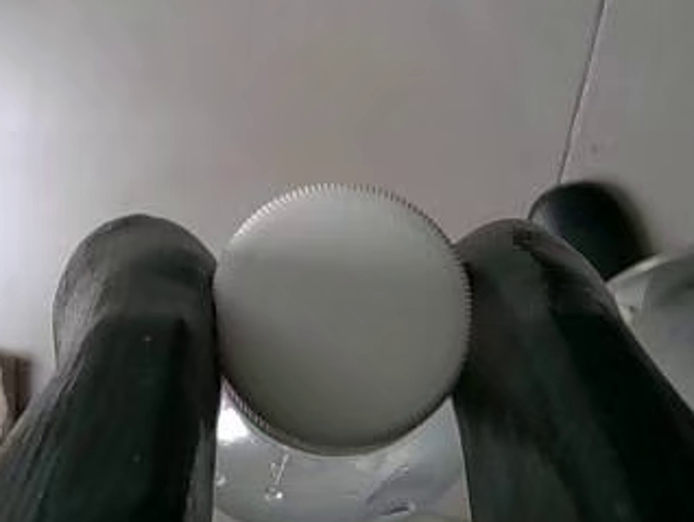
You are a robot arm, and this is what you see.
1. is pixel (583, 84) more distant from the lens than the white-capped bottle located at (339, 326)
yes
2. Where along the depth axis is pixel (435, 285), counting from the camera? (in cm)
8.9
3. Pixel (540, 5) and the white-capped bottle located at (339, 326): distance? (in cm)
55.5
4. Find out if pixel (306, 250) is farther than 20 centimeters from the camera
no
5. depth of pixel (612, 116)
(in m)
0.594
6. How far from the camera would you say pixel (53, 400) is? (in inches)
2.6
